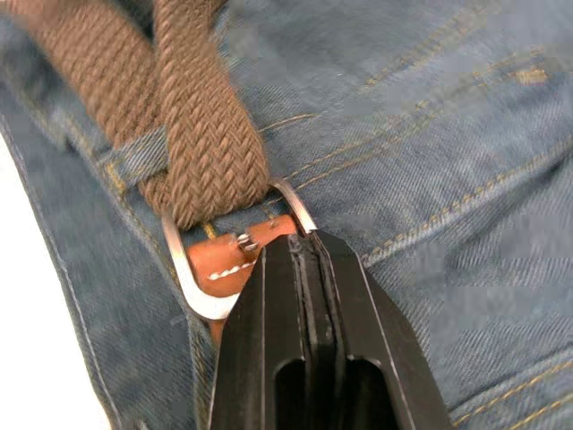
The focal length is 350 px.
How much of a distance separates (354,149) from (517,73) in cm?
7.2

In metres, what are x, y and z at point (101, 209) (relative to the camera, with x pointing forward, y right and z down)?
(0.110, -0.058, -0.001)

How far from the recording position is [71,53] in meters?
0.109

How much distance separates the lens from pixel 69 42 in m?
0.110

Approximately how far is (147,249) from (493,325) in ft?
0.321

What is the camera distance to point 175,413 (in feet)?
0.276

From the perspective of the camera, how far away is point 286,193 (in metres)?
0.104

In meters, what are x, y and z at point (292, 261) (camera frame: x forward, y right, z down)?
(0.074, 0.001, 0.010)

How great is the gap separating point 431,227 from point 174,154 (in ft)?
0.249

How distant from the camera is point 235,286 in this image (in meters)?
0.091

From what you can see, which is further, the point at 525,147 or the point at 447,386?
the point at 525,147

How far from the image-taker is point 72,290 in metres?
0.102

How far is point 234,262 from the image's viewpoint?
0.093m

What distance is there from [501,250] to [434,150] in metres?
0.036

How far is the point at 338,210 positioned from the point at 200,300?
47mm

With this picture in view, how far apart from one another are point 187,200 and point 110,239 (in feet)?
0.098

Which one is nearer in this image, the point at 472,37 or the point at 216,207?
the point at 216,207

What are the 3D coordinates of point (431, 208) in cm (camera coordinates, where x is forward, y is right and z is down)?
(10.3, 4.3, -0.1)

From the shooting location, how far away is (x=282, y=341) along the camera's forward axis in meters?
0.057

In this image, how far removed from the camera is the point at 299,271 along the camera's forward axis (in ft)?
0.236
